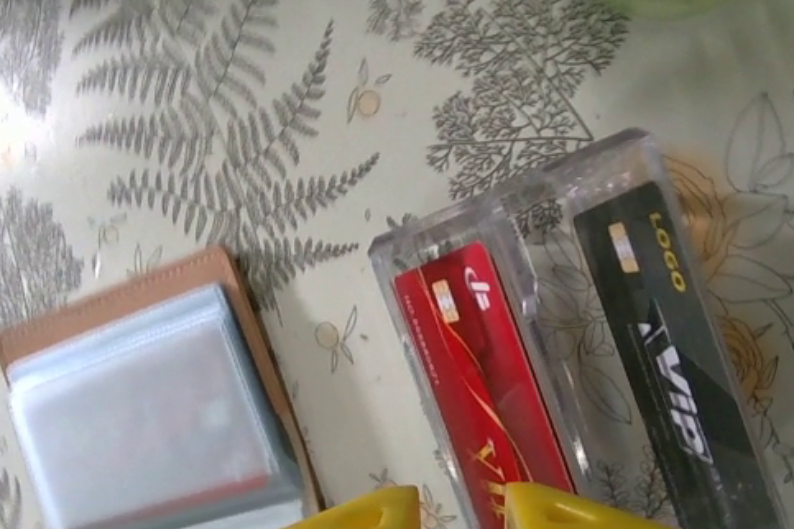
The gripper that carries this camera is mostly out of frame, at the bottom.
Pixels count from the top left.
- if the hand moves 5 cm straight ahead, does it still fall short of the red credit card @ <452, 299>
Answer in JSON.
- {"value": true}
